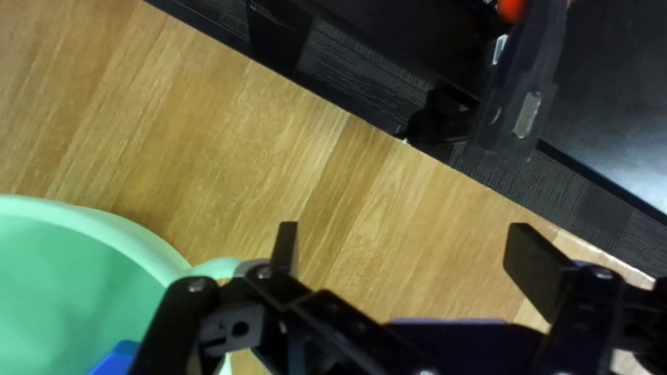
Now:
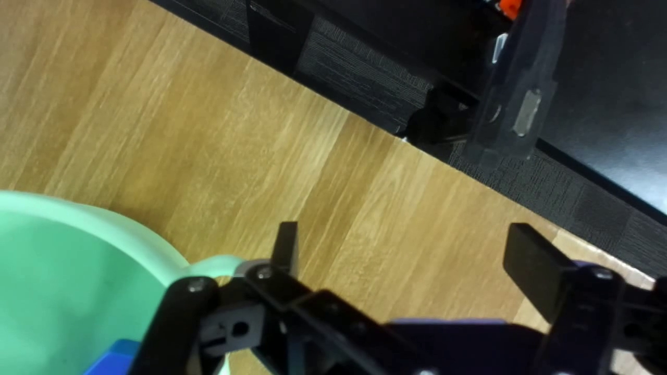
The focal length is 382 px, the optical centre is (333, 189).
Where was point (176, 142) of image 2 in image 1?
[177, 145]
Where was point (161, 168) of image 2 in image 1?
[162, 171]
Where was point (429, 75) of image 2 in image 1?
[428, 76]
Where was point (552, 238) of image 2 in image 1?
[553, 239]
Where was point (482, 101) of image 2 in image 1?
[482, 103]
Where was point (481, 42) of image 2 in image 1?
[481, 43]
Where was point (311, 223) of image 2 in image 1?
[312, 225]
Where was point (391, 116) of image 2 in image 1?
[392, 115]
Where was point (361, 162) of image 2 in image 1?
[362, 163]
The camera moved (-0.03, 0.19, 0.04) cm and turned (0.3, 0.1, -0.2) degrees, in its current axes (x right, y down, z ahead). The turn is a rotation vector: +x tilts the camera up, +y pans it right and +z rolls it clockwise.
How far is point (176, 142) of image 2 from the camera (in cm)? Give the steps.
In image 1: (177, 145)
Lens distortion: small
Corrected for the turn = (177, 145) rotated by (-0.3, -0.1, 0.2) degrees = (176, 146)
Shift in y = 146 - 142 = 4 px, too small to triangulate
Depth by eye: about 18.6 cm
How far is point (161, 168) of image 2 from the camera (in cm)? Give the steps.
In image 1: (162, 171)
Lens distortion: small
Corrected for the turn = (162, 171) rotated by (-0.3, -0.1, 0.2) degrees = (161, 172)
Shift in y = 172 - 168 = 4 px, too small to triangulate
Depth by eye: about 18.6 cm
